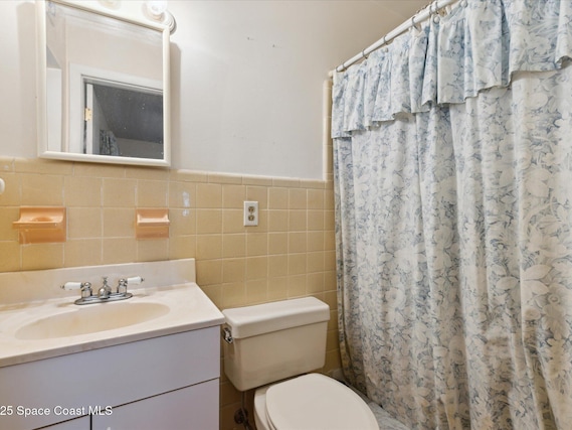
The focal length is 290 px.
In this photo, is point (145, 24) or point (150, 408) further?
point (145, 24)

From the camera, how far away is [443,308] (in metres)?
1.06

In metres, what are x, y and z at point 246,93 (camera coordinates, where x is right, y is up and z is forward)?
(-0.18, 0.58, 1.40)

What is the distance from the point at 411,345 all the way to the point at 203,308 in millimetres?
892

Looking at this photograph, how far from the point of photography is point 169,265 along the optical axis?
1.21 m

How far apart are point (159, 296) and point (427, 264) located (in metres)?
1.01

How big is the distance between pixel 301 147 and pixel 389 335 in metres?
1.02

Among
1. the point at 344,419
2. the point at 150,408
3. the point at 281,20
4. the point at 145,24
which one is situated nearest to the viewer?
the point at 150,408

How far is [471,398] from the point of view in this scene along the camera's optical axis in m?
1.01

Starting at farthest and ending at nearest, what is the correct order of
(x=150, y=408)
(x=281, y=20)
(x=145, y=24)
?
(x=281, y=20) > (x=145, y=24) > (x=150, y=408)

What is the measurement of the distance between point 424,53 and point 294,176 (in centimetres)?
77

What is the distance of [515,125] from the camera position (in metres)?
0.87

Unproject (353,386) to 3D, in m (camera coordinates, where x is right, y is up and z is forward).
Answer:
(0.37, -0.94, 1.60)

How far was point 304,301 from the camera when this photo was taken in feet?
4.73

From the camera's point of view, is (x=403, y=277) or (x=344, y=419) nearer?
(x=344, y=419)

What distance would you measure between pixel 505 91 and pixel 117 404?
1429 millimetres

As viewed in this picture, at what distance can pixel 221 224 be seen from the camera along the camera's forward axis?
1.33 m

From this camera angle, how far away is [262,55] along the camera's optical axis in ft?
4.72

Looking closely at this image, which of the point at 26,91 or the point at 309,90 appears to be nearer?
the point at 26,91

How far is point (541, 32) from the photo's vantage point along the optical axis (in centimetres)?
82

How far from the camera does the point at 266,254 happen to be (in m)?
1.44

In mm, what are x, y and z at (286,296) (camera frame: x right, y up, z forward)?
(2, -414, 1488)

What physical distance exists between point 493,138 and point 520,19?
1.10ft
